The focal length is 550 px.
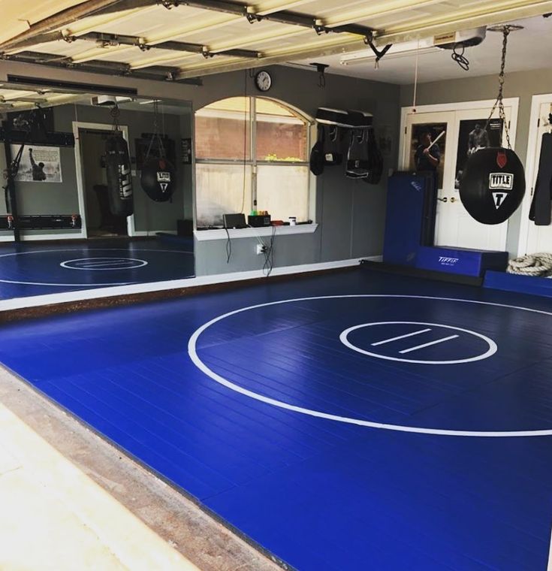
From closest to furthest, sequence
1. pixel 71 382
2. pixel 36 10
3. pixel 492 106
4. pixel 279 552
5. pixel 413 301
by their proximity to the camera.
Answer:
pixel 279 552
pixel 36 10
pixel 71 382
pixel 413 301
pixel 492 106

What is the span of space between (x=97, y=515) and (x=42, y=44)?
3755 millimetres

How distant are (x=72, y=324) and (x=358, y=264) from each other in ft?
15.9

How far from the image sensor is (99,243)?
9.77 meters

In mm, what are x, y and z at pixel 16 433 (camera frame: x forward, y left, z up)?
(3111, 1464, -831)

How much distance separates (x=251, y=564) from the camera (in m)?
2.10

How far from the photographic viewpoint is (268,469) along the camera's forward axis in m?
2.76

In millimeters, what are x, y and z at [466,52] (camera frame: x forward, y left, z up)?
(6328, -2186, 2672)

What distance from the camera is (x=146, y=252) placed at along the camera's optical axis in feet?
29.8

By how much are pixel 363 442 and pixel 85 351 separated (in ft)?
8.45

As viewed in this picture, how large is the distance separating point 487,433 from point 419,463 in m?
0.59

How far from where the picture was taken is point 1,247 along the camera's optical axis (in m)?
8.95

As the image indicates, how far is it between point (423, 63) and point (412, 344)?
13.2 feet

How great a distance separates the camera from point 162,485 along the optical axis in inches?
103

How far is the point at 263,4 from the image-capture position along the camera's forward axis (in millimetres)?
3154

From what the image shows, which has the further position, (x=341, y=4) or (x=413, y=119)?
(x=413, y=119)

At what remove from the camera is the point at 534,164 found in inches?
296

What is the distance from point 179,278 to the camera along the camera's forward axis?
6.87 m

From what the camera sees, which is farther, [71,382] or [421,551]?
[71,382]

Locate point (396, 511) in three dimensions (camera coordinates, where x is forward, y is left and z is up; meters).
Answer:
(2.42, -0.53, -0.99)

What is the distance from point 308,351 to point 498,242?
4.67m

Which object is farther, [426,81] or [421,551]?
[426,81]

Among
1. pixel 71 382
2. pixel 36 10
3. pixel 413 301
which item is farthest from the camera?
pixel 413 301
